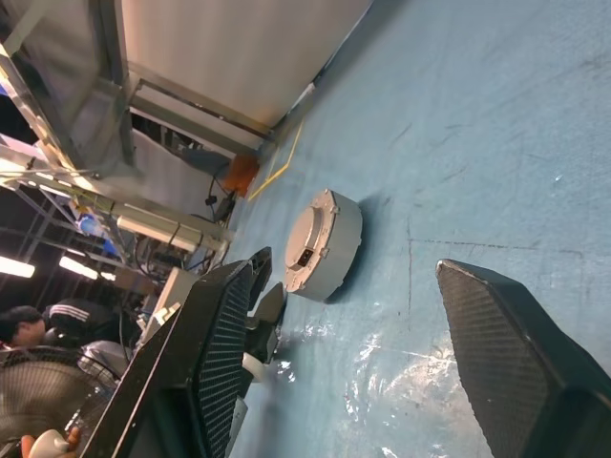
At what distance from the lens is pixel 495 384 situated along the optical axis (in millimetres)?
76

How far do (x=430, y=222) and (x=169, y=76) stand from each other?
2.911ft

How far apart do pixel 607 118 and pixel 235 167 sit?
0.969 metres

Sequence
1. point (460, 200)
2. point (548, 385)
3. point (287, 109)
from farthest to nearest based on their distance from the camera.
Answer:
1. point (287, 109)
2. point (460, 200)
3. point (548, 385)

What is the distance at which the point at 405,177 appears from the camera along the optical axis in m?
0.281

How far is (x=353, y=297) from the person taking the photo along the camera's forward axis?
0.283 meters

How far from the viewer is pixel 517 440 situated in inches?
2.67

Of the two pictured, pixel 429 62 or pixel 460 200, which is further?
pixel 429 62

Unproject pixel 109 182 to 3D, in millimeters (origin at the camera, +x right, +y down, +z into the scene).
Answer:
(-461, -117, 897)

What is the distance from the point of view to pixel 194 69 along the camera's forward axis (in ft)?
2.875

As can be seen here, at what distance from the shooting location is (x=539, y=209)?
164 mm

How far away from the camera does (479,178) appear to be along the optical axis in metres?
0.207

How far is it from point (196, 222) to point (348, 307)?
2.522ft

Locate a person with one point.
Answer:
[20,324]

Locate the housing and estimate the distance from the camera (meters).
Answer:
[325,244], 0.279 meters

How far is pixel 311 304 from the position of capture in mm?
351

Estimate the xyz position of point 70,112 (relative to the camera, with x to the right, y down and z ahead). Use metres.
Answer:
(-0.459, -0.237, 0.738)

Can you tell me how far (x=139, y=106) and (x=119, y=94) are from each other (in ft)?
0.271

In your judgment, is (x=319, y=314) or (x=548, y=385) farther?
(x=319, y=314)
